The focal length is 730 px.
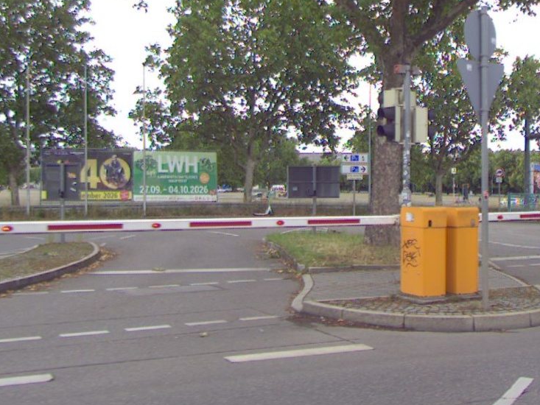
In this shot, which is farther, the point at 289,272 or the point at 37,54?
the point at 37,54

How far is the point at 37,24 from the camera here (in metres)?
38.3

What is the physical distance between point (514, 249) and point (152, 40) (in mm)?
34727

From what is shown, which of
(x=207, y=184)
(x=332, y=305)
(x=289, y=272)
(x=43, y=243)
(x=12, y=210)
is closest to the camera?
(x=332, y=305)

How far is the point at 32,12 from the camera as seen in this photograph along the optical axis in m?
38.0

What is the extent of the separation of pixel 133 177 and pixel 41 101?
21.0 feet

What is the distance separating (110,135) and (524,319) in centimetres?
3961

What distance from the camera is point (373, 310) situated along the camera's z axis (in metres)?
8.34

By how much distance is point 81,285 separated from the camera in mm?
11483

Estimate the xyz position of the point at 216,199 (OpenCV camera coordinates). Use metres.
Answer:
(-3.14, -0.22, 43.90)

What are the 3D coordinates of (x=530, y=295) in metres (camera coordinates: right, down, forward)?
(3.32, 1.14, 9.07)

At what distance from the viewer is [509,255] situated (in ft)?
53.8

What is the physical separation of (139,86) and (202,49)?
437 cm

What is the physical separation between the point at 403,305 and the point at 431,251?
3.03 feet

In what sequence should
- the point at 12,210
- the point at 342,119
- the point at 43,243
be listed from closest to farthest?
the point at 43,243
the point at 12,210
the point at 342,119

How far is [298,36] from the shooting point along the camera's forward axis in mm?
41175

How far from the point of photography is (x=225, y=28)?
4171 cm

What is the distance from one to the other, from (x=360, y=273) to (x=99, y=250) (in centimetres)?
761

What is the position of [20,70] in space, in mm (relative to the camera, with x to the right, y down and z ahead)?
(-13180, -6759, 39204)

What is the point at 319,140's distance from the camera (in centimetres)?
4596

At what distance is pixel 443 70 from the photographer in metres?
42.9

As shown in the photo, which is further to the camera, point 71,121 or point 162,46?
point 162,46

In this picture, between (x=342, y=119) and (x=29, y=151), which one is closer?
(x=29, y=151)
